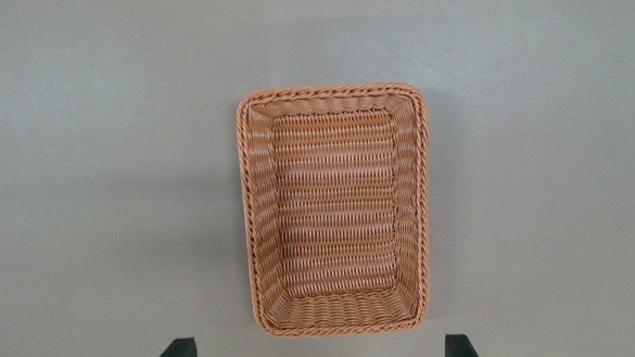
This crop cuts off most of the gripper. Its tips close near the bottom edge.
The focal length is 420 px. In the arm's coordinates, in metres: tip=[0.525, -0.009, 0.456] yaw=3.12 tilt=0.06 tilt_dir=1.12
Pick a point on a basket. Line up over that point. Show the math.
Basket: pixel (331, 93)
Going straight down, the gripper lands at: (347, 178)
Gap right in the picture ≈ -0.018 m
Gap up in the picture ≈ 0.118 m
Picture right, in the arm's axes = (cos(yaw), sin(yaw)) = (cos(3.12), sin(3.12)) = (-1.000, 0.022)
Picture up, in the arm's axes = (-sin(yaw), cos(yaw)) = (-0.022, -1.000)
Move = gap right × picture right + gap up × picture up = -0.018 × (-1.000, 0.022) + 0.118 × (-0.022, -1.000) = (0.015, -0.118) m
Goal = tip + move = (0.525, -0.009) + (0.015, -0.118) = (0.540, -0.127) m
Distance to move = √(0.015² + (-0.118)²) = 0.119 m
Lined up before moving (within 0.02 m)? 0.119 ≥ 0.02, so no
